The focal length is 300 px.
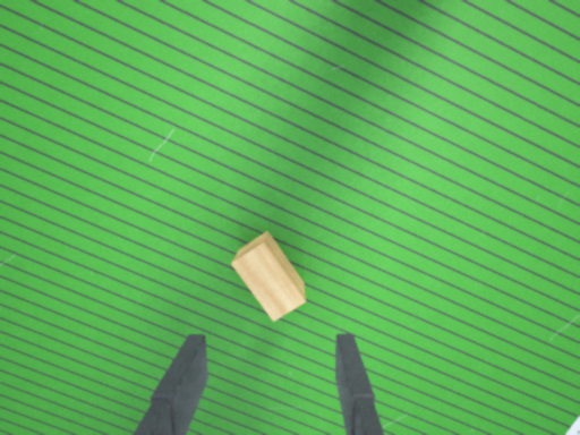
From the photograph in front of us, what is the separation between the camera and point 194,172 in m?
0.246

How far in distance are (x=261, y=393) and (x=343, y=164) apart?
0.223 metres

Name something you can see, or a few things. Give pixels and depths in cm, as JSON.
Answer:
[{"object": "block", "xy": [270, 275], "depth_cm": 22.4}]

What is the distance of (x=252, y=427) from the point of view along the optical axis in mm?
292

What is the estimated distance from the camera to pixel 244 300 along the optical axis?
0.267 meters

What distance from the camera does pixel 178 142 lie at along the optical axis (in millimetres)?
241

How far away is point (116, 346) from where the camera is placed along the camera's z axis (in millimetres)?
276

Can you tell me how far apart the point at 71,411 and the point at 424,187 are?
1.255 ft

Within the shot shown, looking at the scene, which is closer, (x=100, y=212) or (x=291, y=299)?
(x=291, y=299)

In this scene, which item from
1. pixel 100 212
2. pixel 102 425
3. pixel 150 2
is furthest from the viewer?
pixel 102 425

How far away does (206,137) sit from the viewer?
24.0 cm

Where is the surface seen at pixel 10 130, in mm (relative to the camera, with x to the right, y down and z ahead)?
(-221, -69, 240)

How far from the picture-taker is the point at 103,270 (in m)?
0.262

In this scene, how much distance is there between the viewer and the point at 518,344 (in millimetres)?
273

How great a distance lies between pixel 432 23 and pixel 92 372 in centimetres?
41.0

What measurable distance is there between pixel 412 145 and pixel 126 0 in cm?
24.0

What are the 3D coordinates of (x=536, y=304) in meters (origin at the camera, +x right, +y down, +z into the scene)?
(0.215, 0.076, 0.265)
